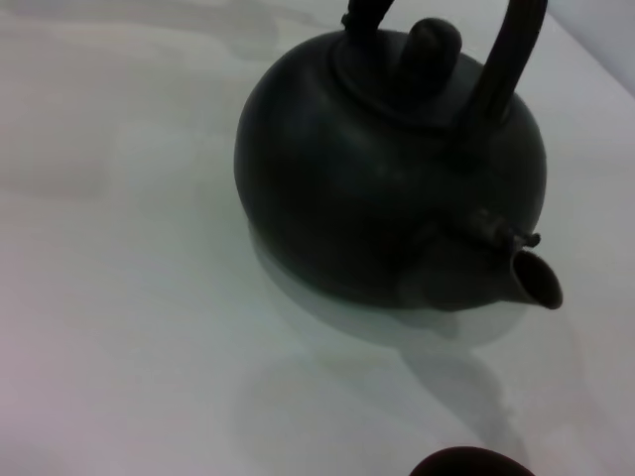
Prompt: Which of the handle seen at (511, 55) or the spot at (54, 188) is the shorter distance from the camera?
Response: The handle seen at (511, 55)

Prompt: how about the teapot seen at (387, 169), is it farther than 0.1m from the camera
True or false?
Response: True

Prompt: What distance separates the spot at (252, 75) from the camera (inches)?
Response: Approximately 14.4in

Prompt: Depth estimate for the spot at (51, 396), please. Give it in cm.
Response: Approximately 19.6cm

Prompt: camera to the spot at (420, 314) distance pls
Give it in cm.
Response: Approximately 25.6cm

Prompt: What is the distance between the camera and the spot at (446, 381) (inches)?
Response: Approximately 9.3in

